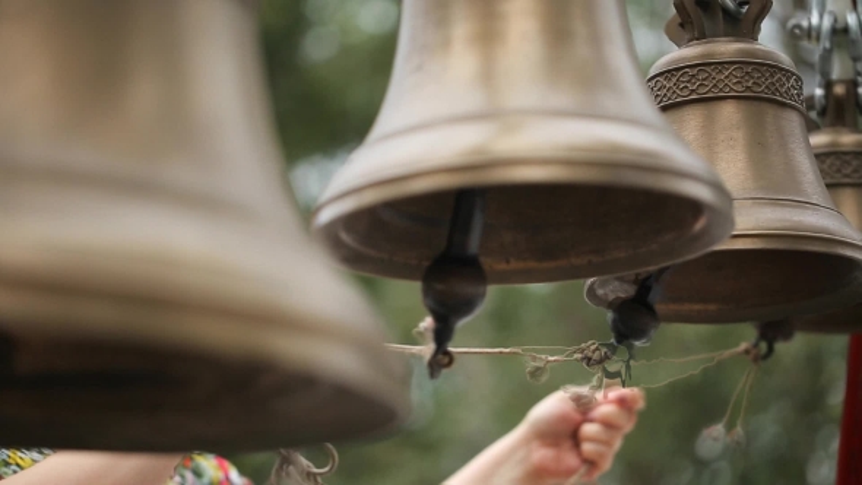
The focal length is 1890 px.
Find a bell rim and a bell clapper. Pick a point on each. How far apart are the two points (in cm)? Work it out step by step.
Bell rim: at (516, 177), depth ≈ 138.8 cm
Bell clapper: at (456, 276), depth ≈ 150.5 cm
Gap across the image ≈ 8.6 cm
Depth gap = 150.5 - 138.8 = 11.7 cm
Straight-line distance = sqrt(gap across the image^2 + depth gap^2) = sqrt(8.6^2 + 11.7^2) = 14.5 cm
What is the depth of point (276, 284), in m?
1.092
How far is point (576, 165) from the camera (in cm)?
139.3
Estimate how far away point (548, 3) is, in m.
1.538
